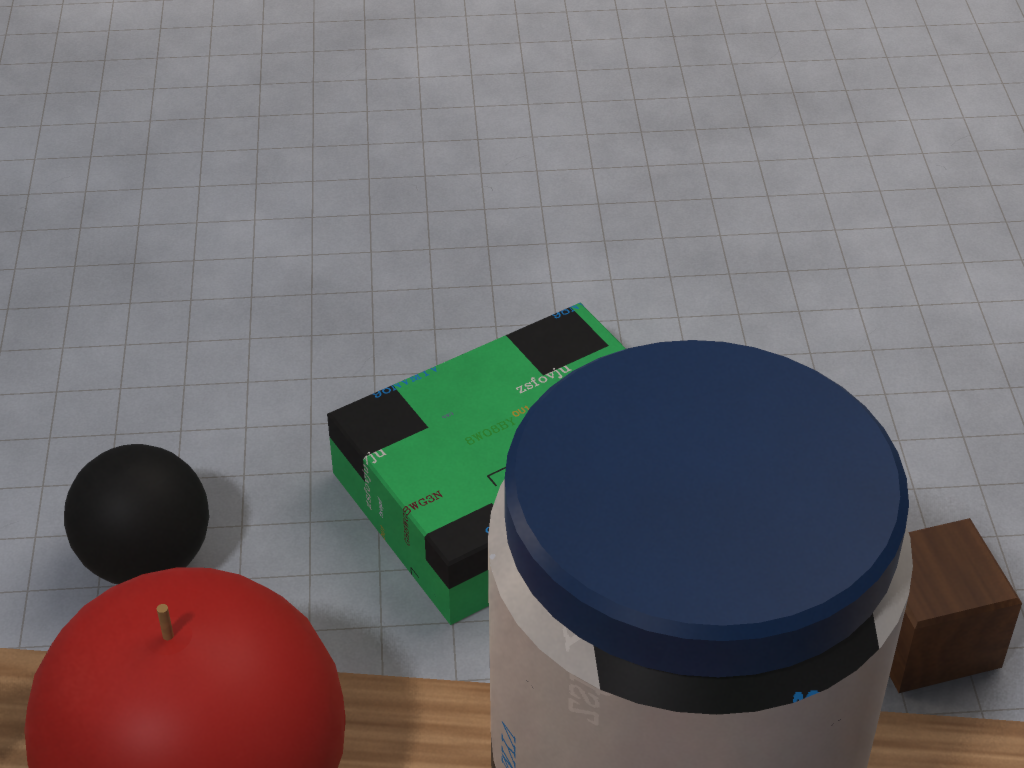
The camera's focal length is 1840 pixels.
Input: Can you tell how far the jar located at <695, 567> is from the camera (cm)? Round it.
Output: It's 34 cm away.
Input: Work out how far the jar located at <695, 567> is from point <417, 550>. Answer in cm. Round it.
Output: About 18 cm, straight-line.
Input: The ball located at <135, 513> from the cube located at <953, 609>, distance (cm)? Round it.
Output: Just about 22 cm.
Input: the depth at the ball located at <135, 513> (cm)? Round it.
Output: Approximately 49 cm.
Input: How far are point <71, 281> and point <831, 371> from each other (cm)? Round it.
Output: 25 cm or so.
